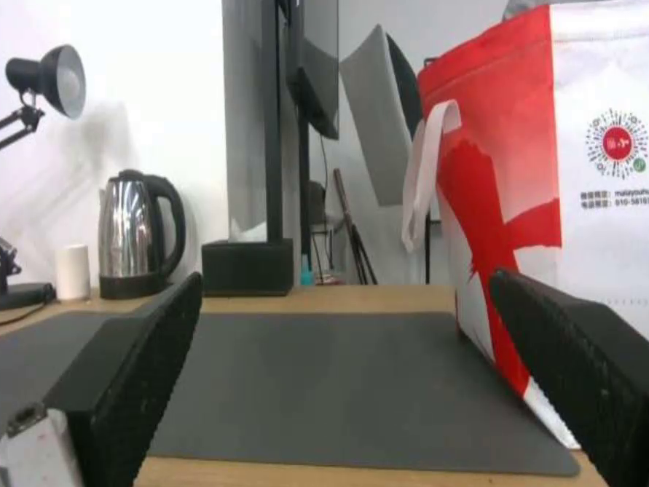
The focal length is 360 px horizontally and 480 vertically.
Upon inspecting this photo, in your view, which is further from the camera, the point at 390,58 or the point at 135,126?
the point at 390,58

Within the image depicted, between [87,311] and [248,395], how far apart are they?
1.796ft

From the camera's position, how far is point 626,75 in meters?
0.298

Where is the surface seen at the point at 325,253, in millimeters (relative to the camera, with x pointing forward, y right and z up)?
(2184, 5, -51)

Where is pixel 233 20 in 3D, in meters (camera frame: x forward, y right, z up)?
(0.979, -0.253, 0.464)

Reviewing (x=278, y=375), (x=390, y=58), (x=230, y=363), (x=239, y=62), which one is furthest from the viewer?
(x=390, y=58)

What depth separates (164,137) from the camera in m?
0.951

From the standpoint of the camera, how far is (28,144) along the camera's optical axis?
1.004m

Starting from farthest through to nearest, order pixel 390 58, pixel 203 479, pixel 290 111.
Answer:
pixel 390 58 → pixel 290 111 → pixel 203 479

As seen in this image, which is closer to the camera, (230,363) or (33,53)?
(230,363)

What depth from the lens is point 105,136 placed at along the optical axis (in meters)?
0.972

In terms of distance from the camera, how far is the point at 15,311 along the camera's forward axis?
2.505 ft

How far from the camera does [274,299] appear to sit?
0.811 m

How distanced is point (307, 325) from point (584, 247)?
430mm

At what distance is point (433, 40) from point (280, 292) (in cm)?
257.9

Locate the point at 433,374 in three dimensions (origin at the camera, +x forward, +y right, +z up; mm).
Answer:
(437, 133, -121)

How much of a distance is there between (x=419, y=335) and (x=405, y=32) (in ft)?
8.998

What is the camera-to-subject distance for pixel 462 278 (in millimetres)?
404

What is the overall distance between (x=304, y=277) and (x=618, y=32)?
3.399ft

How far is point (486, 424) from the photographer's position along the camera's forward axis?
333mm

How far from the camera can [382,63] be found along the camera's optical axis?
1.700m

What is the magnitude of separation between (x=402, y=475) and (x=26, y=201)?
1.218 m

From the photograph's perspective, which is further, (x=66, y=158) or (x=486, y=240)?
(x=66, y=158)
